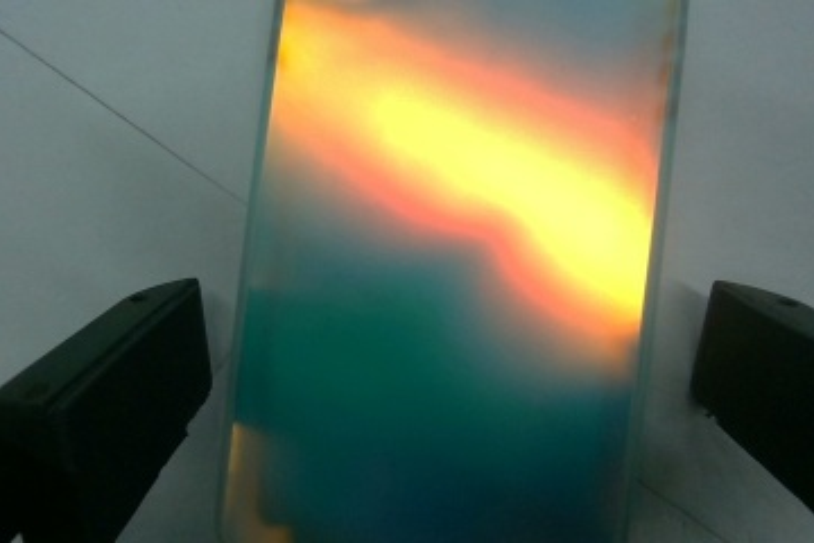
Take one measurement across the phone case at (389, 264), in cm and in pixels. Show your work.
Physical size: about 7.8 cm
Edge pixels: (244, 250), (645, 290)
Size in pixels = sqrt((645 - 244)^2 + (290 - 250)^2) = 403 px
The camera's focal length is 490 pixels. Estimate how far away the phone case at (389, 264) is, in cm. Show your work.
Depth = focal length * physical size / size in pixels = 490 * 7.8 / 403 = 9.5 cm
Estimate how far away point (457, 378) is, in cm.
8.7
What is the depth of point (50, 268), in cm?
10.3
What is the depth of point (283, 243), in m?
0.099
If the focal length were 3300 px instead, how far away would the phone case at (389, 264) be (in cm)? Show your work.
Depth = focal length * physical size / size in pixels = 3300 * 7.8 / 403 = 63.9 cm
